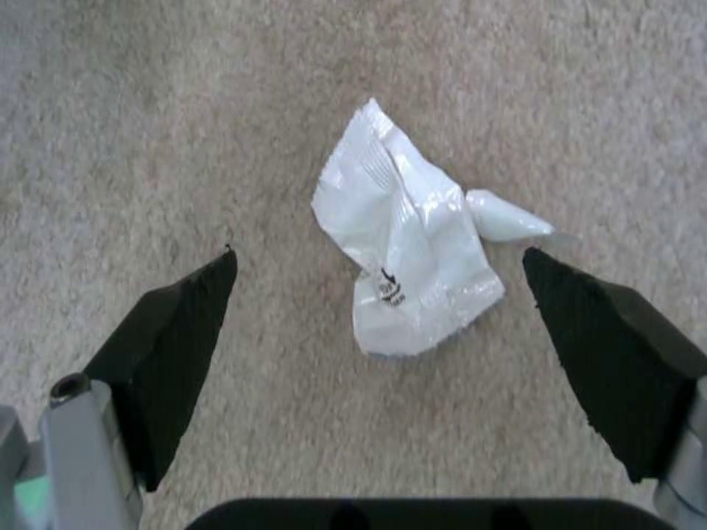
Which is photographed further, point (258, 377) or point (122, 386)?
point (258, 377)

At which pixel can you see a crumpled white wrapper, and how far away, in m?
(409,243), 0.122 m

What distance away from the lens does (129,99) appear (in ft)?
0.49

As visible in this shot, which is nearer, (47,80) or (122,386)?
(122,386)

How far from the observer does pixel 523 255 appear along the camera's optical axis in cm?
13.2

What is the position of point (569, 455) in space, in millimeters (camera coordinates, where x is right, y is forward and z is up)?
(78, 125, -52)

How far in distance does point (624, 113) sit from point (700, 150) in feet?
0.09

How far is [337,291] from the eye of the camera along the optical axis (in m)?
0.14

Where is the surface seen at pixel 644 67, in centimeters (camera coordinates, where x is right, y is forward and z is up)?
(11.2, 13.4, 5.7)

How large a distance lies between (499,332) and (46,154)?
197 mm

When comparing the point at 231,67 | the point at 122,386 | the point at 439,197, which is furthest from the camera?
the point at 231,67

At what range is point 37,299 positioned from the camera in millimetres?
146

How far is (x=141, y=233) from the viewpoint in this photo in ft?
0.47

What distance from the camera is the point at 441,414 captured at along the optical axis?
0.13 m

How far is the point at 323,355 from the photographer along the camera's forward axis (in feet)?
0.44

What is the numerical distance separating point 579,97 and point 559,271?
63 millimetres

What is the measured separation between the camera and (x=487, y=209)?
12.3cm

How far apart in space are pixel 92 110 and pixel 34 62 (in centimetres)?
3.3
